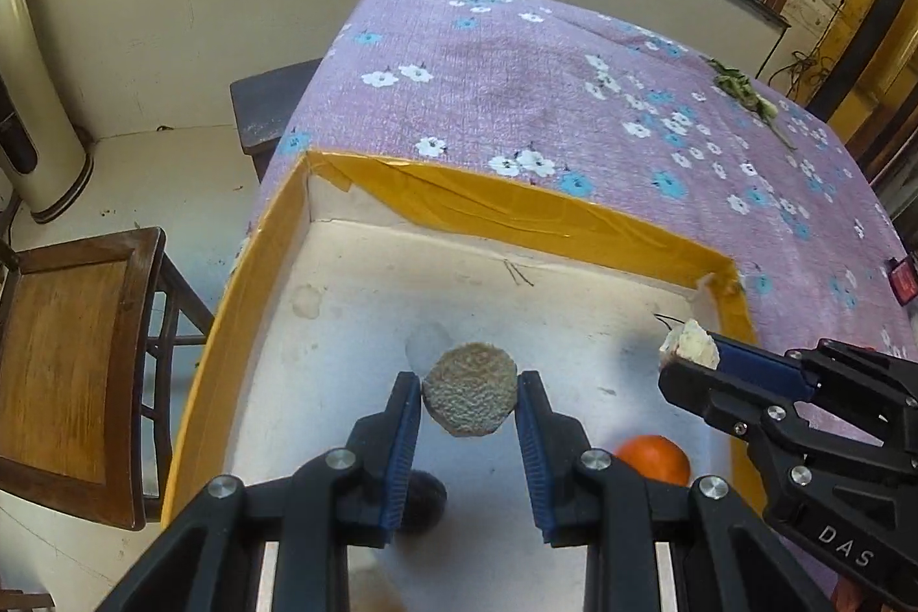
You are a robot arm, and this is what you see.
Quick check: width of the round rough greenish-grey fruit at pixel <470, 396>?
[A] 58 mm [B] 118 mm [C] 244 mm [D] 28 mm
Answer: D
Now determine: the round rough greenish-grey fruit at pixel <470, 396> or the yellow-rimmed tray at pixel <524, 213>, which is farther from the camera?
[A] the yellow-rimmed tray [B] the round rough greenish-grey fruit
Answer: A
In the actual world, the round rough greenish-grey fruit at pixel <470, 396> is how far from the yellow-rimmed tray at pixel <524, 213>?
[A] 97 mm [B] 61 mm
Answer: A
